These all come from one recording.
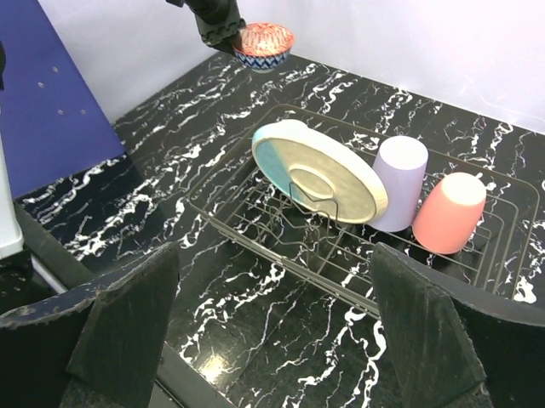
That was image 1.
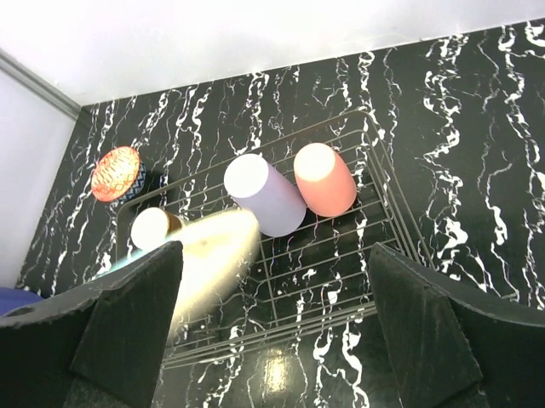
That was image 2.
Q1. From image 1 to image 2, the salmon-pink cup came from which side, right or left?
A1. right

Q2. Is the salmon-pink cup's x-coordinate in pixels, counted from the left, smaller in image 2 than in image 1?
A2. yes

